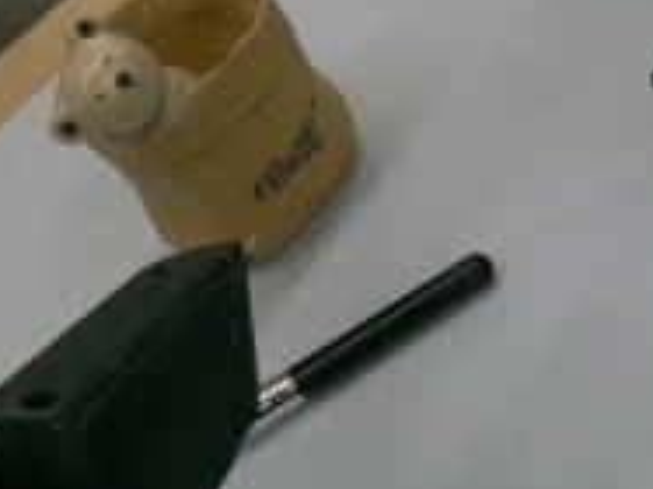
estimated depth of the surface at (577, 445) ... 20.9 cm
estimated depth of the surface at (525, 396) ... 22.4 cm
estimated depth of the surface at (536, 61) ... 29.2 cm
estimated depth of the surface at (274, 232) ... 28.0 cm
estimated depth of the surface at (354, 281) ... 27.4 cm
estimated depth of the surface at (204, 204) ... 26.6 cm
